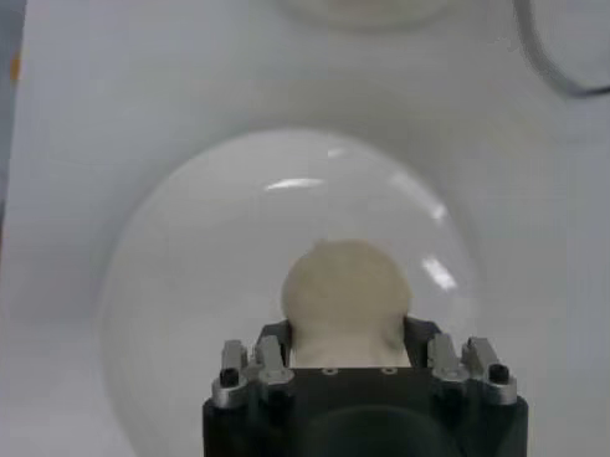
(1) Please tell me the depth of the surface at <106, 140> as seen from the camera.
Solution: 33.6 cm
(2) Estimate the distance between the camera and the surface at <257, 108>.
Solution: 36.4 cm
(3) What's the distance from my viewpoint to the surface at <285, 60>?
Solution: 37.2 cm
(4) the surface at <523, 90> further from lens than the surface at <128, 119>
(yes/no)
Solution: Yes
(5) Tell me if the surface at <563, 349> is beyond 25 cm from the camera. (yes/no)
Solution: Yes
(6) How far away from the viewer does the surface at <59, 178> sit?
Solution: 32.7 cm
